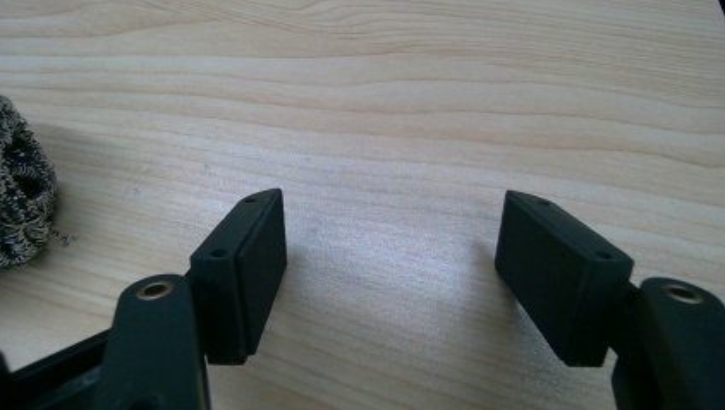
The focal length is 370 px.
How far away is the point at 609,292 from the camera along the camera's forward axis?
6.4cm

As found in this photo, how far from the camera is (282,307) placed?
0.101m

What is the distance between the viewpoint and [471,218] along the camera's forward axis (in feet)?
0.378

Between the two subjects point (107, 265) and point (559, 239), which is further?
point (107, 265)

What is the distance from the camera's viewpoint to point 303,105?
13.7cm

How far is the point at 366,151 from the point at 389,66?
4.3cm

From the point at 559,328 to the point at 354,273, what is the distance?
2.09 inches

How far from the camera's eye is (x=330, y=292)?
10.3 cm

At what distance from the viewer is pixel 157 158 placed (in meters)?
0.124

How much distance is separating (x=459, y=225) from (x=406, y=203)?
0.058 feet

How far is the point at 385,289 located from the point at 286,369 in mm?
33

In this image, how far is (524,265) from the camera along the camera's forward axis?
0.081 metres

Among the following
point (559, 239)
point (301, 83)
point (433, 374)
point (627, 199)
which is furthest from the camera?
point (301, 83)

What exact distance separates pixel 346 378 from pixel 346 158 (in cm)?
6.7

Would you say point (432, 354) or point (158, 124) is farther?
point (158, 124)

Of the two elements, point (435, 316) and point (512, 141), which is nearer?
point (435, 316)

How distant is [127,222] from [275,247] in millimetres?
59

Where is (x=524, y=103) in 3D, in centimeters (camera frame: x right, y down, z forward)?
(6.1, -3.8, 13.9)

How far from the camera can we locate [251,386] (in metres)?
0.091

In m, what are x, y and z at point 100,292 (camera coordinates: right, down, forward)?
(-0.072, 0.024, 0.103)

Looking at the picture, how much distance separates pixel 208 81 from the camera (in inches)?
5.60

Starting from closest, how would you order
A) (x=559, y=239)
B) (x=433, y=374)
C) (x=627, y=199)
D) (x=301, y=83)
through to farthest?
(x=559, y=239) < (x=433, y=374) < (x=627, y=199) < (x=301, y=83)

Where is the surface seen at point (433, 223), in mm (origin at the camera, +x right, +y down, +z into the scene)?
(22, 6, 114)
